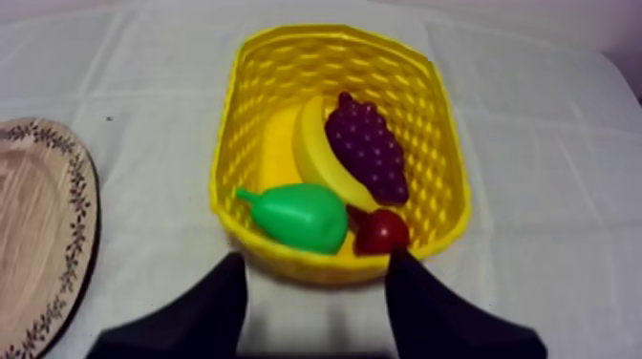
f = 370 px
Let me know the depth of the small red fruit at (382, 231). Give it in cm. -> Around 27.7 centimeters.
Guess how far the yellow basket at (421, 106) is from the lens. Give it in cm. -> Around 34.2 centimeters.
How far away from the viewer does the worktop at (535, 116) sit? Give it in cm. -> Around 45.8 centimeters.
need distance the yellow basket at (421, 106) to the small red fruit at (382, 231)
Give it in cm. -> Around 13.6 centimeters.
